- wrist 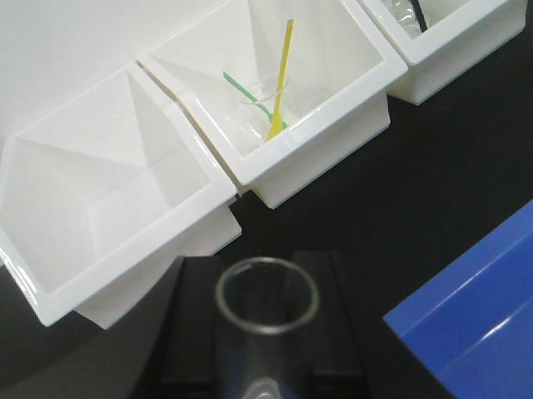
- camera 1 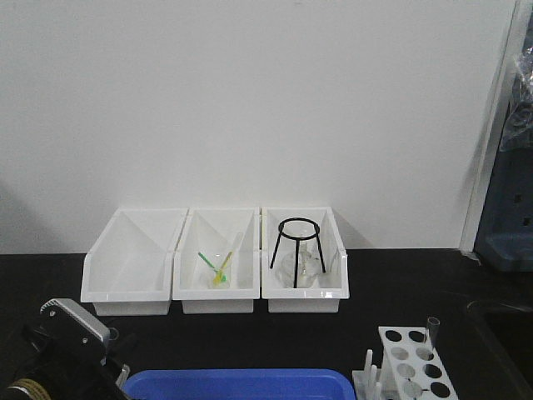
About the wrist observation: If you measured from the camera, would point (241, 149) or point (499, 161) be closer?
point (499, 161)
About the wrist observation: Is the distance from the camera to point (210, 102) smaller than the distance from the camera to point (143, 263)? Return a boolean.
false
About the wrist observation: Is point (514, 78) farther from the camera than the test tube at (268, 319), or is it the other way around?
point (514, 78)
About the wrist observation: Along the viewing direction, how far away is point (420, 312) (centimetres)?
around 19.5 centimetres
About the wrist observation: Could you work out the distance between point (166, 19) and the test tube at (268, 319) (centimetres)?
around 42.2 centimetres
